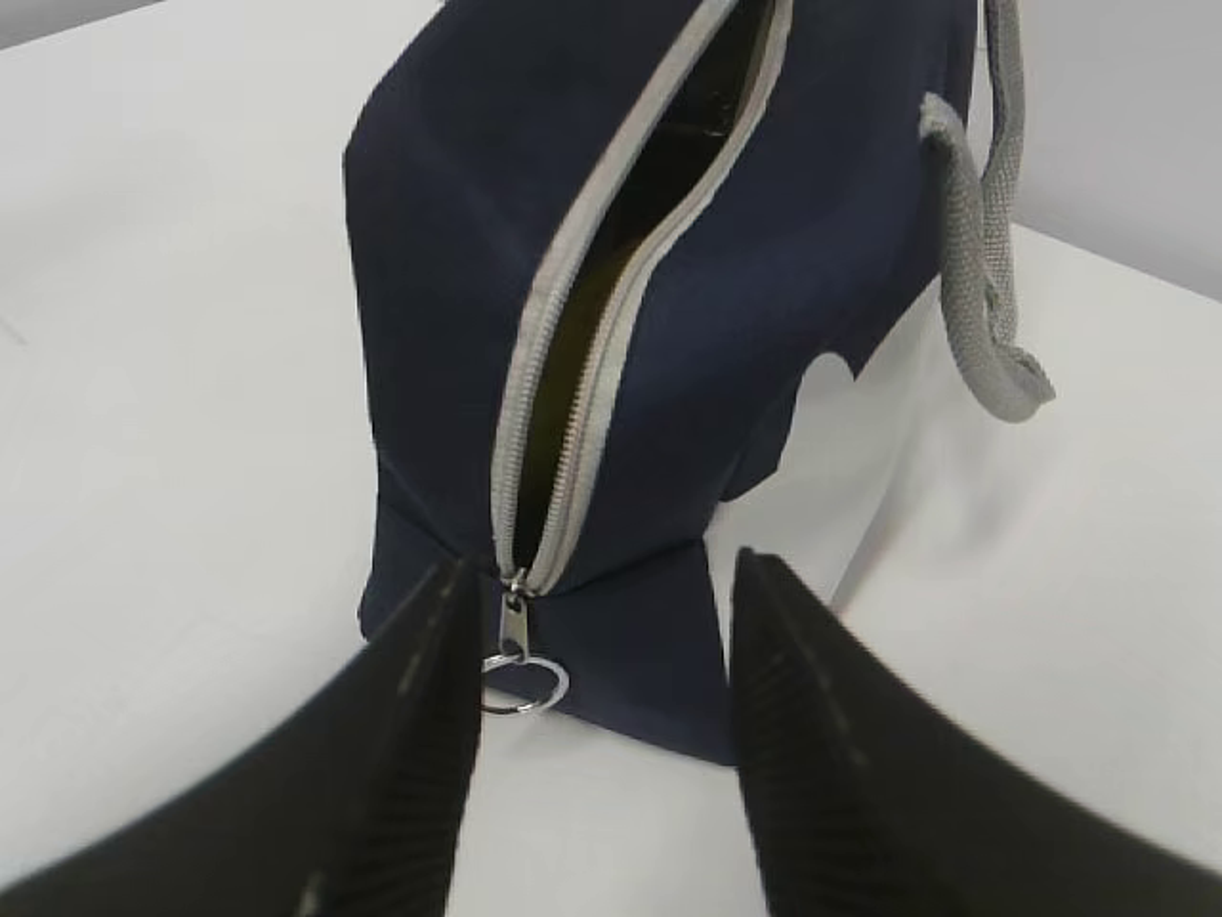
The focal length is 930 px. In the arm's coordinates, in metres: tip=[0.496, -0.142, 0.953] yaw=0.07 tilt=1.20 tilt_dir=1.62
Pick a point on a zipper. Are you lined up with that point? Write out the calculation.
Zipper: pixel (527, 581)
Going straight down, the gripper lands: below the image
Gap right in the image ≈ -0.013 m
Gap up in the image ≈ 0.067 m
Image right, in the arm's axes = (cos(yaw), sin(yaw)) = (cos(0.07), sin(0.07)) = (0.998, 0.070)
Image up, in the arm's axes = (-sin(yaw), cos(yaw)) = (-0.070, 0.998)
Move = gap right * image right + gap up * image up = -0.013 * (0.998, 0.070) + 0.067 * (-0.070, 0.998) = (-0.018, 0.066) m
Goal = tip + move = (0.496, -0.142) + (-0.018, 0.066) = (0.478, -0.076) m
Distance to move = sqrt((-0.018)^2 + 0.066^2) = 0.068 m
Lined up (within 0.02 m)? 0.068 >= 0.02, so no
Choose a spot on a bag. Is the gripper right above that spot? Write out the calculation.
Bag: pixel (646, 224)
Going straight down, the gripper lands: below the image
Gap right in the image ≈ 0.013 m
Gap up in the image ≈ 0.125 m
Image right, in the arm's axes = (cos(yaw), sin(yaw)) = (cos(0.07), sin(0.07)) = (0.998, 0.070)
Image up, in the arm's axes = (-sin(yaw), cos(yaw)) = (-0.070, 0.998)
Move = gap right * image right + gap up * image up = 0.013 * (0.998, 0.070) + 0.125 * (-0.070, 0.998) = (0.004, 0.126) m
Goal = tip + move = (0.496, -0.142) + (0.004, 0.126) = (0.500, -0.016) m
Distance to move = sqrt(0.004^2 + 0.126^2) = 0.126 m
Lined up (within 0.02 m)? 0.126 >= 0.02, so no
